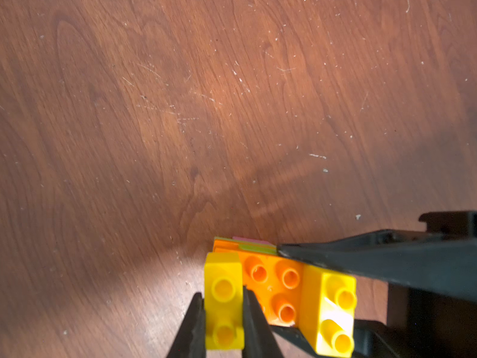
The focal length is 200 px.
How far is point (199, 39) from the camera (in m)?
0.175
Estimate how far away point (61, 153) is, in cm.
14.6
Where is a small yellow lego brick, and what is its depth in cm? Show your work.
Position in the image: (224, 275)
Edge pixels: (204, 301), (242, 300)
Span in the image = √((242 - 204)² + (301 - 300)²) = 38 px
True span ≈ 1.5 cm
Depth = focal length · true span / span in the image = 200 · 1.5 / 38 = 7.9 cm
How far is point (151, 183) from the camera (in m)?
0.159
